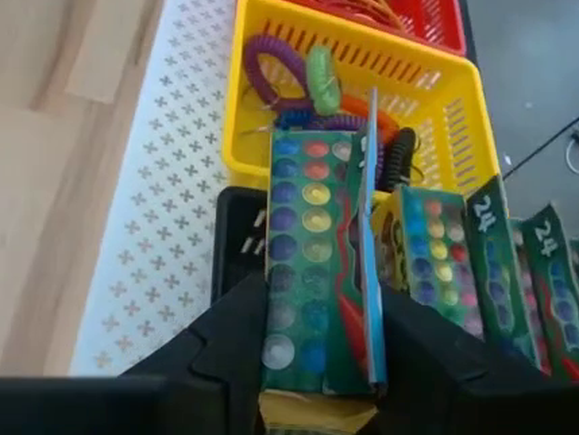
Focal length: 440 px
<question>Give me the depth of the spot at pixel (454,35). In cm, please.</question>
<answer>28.5 cm</answer>
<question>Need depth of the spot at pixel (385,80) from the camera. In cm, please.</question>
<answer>28.0 cm</answer>
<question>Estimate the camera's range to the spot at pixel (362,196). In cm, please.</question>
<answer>10.4 cm</answer>
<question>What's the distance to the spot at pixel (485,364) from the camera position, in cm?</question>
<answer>6.3 cm</answer>
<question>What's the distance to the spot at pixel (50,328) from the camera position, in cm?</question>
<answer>30.6 cm</answer>
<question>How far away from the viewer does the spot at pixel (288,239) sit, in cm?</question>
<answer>10.4 cm</answer>
